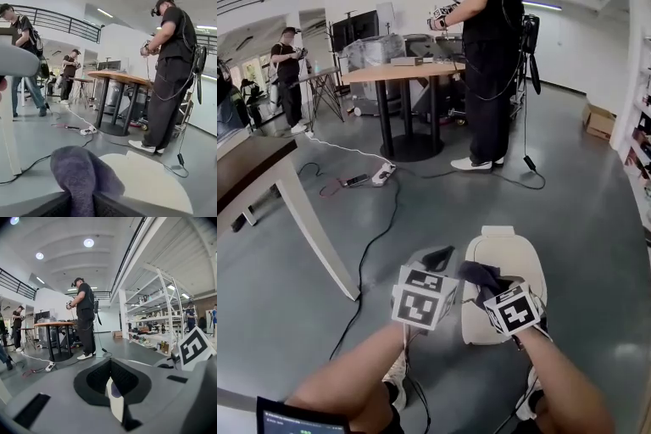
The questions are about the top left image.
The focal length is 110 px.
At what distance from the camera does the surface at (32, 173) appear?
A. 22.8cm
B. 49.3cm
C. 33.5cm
B.

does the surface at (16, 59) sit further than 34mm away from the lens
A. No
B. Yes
B.

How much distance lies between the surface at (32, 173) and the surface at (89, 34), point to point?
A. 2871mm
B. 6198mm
B.

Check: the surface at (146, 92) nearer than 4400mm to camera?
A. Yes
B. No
A.

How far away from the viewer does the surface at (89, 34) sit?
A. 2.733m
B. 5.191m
B.

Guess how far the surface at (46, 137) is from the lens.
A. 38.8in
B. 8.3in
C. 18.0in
A.

